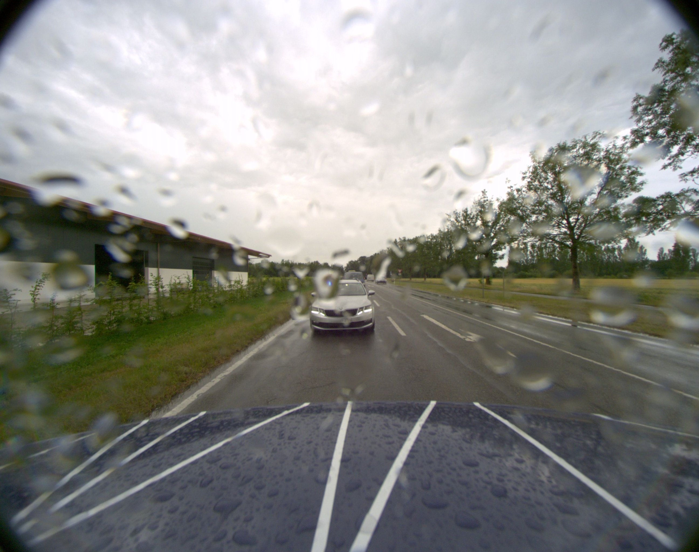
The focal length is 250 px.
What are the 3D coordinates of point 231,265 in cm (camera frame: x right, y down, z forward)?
(-2368, -258, 4879)

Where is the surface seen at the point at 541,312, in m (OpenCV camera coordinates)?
(8.81, 1.55, 11.38)

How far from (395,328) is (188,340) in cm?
622

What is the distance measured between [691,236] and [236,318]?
23.5 m

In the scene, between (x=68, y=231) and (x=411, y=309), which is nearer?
(x=411, y=309)

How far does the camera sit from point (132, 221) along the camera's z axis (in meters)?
22.1

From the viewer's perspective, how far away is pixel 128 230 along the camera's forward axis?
26.1 metres

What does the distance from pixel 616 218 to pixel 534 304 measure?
29.0ft

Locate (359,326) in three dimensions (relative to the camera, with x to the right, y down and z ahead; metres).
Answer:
(0.22, 1.25, 6.45)

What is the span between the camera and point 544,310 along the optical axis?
12.3 m

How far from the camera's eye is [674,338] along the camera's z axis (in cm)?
652

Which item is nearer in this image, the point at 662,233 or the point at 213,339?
the point at 213,339

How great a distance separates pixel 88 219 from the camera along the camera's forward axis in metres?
22.1

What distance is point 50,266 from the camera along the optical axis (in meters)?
19.3

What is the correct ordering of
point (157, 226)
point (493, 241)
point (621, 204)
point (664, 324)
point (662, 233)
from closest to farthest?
point (664, 324) → point (662, 233) → point (621, 204) → point (157, 226) → point (493, 241)

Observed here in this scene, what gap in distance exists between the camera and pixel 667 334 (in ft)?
23.6

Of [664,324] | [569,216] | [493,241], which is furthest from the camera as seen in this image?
[493,241]

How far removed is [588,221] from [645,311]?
11920mm

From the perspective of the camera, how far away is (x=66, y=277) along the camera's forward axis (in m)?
20.4

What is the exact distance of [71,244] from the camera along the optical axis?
2083cm

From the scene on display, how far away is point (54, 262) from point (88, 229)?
4037 millimetres

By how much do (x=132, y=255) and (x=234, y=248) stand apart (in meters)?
26.3

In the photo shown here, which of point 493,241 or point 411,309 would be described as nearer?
point 411,309
